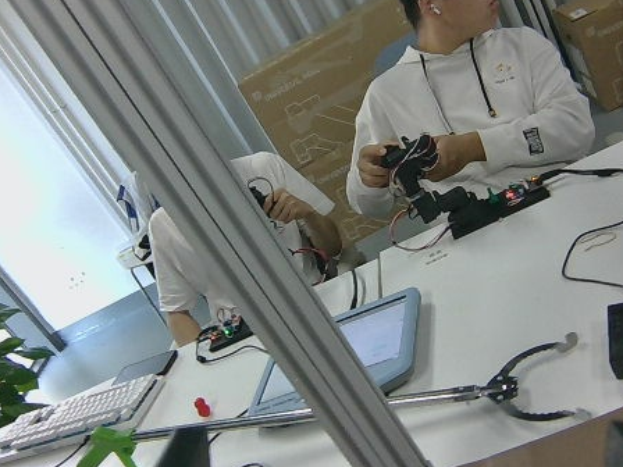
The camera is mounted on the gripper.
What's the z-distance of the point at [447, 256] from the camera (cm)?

118.1 cm.

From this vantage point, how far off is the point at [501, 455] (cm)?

65.5 cm.

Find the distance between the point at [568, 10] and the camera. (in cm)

292.7 cm.

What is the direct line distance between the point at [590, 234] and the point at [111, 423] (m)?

0.946 m.

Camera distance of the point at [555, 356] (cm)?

83.2 cm.

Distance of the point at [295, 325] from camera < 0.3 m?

No.

